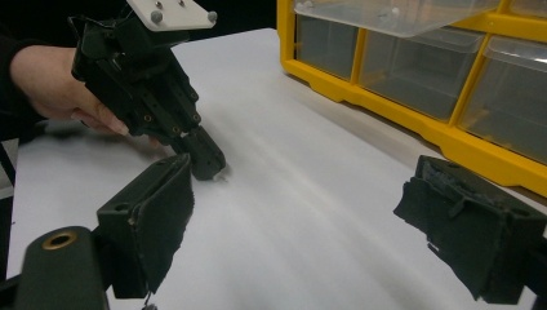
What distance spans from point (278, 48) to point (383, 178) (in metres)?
0.386

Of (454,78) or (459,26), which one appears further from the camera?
(454,78)

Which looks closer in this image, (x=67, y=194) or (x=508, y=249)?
(x=508, y=249)

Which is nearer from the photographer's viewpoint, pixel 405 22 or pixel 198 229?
pixel 405 22

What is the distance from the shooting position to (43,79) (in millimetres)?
232

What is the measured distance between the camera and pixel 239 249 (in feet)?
0.613

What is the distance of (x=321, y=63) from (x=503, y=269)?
34.1 centimetres

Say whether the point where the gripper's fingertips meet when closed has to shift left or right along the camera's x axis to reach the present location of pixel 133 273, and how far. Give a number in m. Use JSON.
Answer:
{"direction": "left", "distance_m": 0.041}

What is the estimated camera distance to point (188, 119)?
0.234m

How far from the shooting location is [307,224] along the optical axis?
20.3cm

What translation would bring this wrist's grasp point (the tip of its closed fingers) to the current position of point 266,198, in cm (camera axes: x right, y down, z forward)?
(-1.4, 2.8, 11.2)

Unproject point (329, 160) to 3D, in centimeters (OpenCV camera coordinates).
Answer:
(5.3, 0.6, 26.1)

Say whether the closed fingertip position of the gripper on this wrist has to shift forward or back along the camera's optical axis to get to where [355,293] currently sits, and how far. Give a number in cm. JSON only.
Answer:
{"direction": "forward", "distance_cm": 4.8}

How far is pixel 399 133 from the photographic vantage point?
0.965 feet

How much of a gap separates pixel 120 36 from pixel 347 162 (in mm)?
205

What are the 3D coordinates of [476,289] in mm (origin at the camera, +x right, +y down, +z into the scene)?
(53, 35, 72)

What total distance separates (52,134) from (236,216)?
251 millimetres

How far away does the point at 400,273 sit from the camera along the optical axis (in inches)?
6.69

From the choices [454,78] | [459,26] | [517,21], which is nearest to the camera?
[517,21]

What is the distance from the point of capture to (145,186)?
7.3 cm

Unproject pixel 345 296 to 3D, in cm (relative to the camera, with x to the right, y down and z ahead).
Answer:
(4.1, 8.1, 16.0)

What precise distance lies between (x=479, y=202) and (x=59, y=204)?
0.275 metres

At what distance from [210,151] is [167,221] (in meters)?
0.158

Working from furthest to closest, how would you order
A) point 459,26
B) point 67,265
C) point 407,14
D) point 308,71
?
point 308,71 > point 459,26 > point 407,14 > point 67,265

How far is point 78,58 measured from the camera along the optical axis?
0.197m

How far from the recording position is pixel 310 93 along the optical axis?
1.237ft

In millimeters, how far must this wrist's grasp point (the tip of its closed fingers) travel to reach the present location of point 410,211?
44
